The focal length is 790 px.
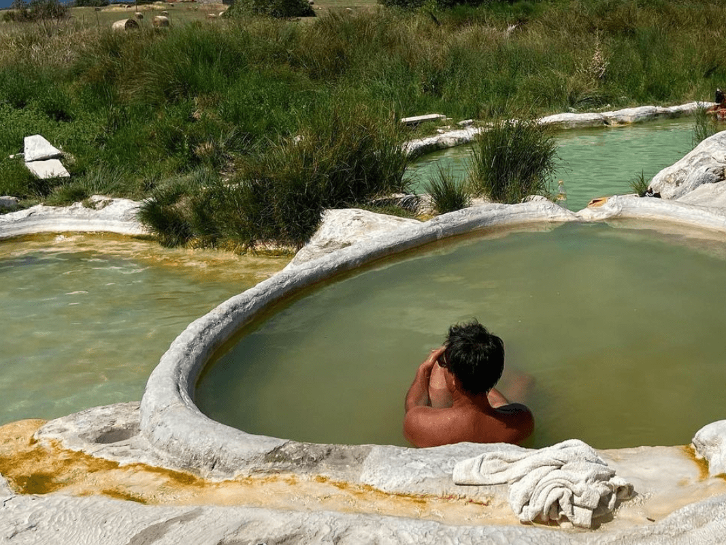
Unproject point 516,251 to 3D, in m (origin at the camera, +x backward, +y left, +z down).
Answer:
(-5.03, -0.97, -0.14)

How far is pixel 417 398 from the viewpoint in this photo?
3236mm

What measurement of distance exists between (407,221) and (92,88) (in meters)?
6.41

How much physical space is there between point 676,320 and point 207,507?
8.58 feet

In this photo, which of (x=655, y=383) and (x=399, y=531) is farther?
(x=655, y=383)

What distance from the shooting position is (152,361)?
14.7 feet

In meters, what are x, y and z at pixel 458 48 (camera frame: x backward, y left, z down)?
(-12.80, -1.54, -3.62)

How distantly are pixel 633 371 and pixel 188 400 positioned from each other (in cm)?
194

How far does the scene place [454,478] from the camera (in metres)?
2.47

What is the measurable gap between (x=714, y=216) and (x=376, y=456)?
344 cm

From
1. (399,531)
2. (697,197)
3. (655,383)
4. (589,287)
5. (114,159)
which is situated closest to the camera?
(399,531)

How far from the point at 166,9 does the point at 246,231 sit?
23.9 meters

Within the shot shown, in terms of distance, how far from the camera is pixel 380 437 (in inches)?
125

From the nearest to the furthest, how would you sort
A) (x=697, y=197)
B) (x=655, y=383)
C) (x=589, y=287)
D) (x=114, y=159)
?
1. (x=655, y=383)
2. (x=589, y=287)
3. (x=697, y=197)
4. (x=114, y=159)

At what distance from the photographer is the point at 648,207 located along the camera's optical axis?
17.8 ft

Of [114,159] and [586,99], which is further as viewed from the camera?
[586,99]

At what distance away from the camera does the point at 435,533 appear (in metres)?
2.15

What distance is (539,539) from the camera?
83.3 inches

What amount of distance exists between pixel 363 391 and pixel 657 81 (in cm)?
1038

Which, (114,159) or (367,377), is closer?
(367,377)

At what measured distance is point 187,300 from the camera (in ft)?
17.7

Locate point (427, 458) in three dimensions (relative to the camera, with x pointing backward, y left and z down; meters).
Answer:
(-2.57, -0.21, 0.60)

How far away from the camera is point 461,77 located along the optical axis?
477 inches
